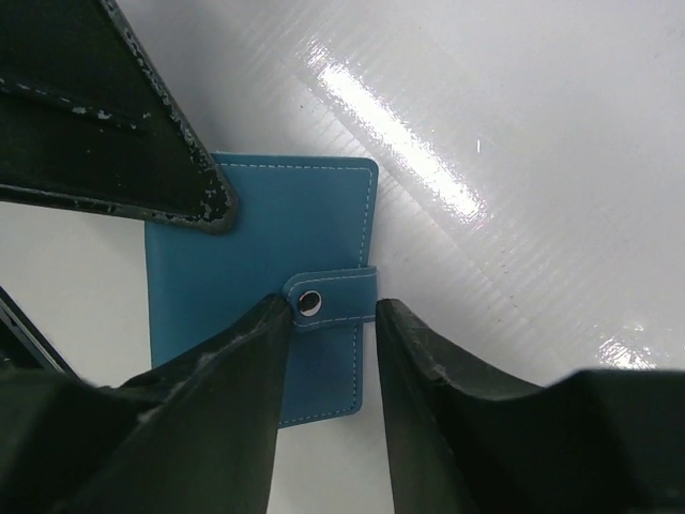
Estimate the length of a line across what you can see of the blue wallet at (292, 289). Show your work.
Real span ≈ 7.7 cm
Endpoints: (149, 288), (376, 290)
Apparent span = √((376 − 149)² + (290 − 288)²) = 227 px
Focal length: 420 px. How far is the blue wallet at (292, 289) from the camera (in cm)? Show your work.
Distance from the camera = focal length × real span / apparent span = 420 × 7.7 / 227 = 14.2 cm
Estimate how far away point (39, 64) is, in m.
0.094
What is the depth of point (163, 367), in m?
0.083
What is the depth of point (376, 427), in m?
0.176
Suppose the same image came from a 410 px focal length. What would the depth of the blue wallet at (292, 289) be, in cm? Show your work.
Distance from the camera = focal length × real span / apparent span = 410 × 7.7 / 227 = 13.9 cm
